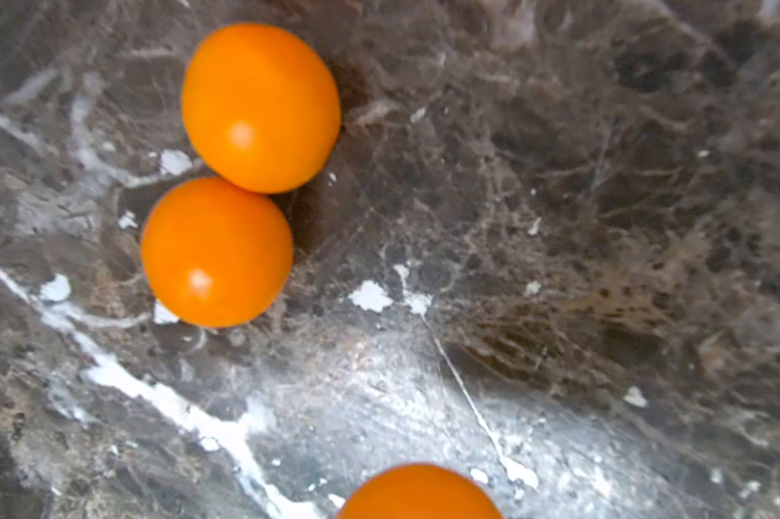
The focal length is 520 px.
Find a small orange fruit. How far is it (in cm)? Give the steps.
Position in the image: (218, 237)
Edges: (145, 227), (284, 282)
Size in the image = sqrt((284 - 145)**2 + (282 - 227)**2) = 149 px
Actual size ~ 3.2 cm
Depth = focal length * actual size / size in the image = 520 * 3.2 / 149 = 11.2 cm
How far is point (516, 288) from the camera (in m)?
0.124
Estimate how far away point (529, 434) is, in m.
0.130
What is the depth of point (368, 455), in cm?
14.2
